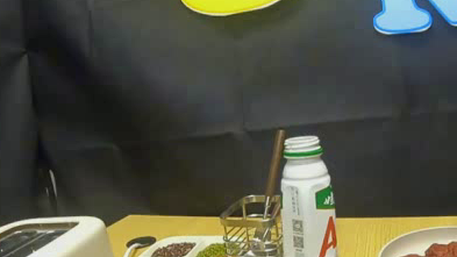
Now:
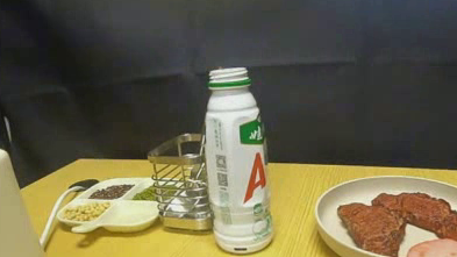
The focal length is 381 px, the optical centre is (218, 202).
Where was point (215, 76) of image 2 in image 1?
[290, 145]
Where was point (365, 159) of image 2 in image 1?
[412, 208]
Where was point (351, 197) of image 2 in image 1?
[407, 248]
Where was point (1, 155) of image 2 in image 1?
[99, 223]
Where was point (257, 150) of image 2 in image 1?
[330, 214]
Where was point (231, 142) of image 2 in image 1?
[308, 208]
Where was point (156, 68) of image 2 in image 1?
[207, 125]
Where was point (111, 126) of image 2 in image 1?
[162, 180]
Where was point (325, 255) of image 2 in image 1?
out of view
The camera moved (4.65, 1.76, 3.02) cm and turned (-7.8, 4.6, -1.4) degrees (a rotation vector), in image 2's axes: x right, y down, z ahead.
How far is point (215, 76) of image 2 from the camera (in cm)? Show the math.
Match in image 1: (290, 145)
Lens distortion: too large to triangulate
Depth by eye: about 33.5 cm
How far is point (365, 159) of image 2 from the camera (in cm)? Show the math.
Match in image 1: (412, 208)
Lens distortion: too large to triangulate
Depth by eye: about 65.6 cm
